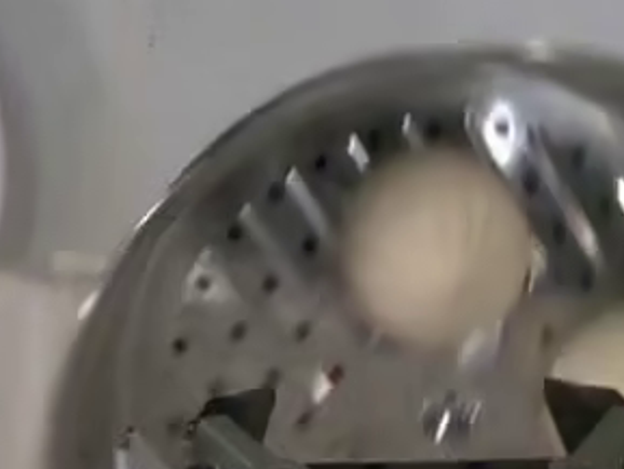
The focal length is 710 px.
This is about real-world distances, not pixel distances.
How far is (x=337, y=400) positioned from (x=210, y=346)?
0.195ft

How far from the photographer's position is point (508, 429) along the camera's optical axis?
31.1 centimetres

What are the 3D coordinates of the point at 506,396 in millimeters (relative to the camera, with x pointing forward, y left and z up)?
(308, -87, -72)

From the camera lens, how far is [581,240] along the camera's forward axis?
295 millimetres

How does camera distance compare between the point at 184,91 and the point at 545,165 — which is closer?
the point at 545,165

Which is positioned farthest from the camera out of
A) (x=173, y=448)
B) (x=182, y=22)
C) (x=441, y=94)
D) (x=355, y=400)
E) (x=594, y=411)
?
(x=182, y=22)

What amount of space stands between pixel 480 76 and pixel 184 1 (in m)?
0.211

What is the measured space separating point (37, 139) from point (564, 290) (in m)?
0.305

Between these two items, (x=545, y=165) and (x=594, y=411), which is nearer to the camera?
(x=594, y=411)

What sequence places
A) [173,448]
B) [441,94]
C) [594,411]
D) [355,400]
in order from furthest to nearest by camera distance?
[355,400], [441,94], [594,411], [173,448]

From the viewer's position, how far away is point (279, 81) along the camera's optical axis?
421 mm

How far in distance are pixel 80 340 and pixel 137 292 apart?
0.035 metres

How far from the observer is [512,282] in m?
0.260

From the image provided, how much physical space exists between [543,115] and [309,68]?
17.5cm

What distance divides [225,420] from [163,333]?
0.128 meters

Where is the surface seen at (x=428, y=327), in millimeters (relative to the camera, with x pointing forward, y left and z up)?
(259, -43, -34)

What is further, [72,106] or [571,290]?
[72,106]

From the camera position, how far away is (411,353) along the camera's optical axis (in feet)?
1.001

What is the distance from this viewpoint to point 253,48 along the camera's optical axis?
0.417 m

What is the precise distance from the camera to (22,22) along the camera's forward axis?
413 millimetres

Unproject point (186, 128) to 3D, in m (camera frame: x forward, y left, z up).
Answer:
(0.427, 0.072, 0.061)

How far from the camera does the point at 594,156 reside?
28.6cm

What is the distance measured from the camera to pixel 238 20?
0.413m
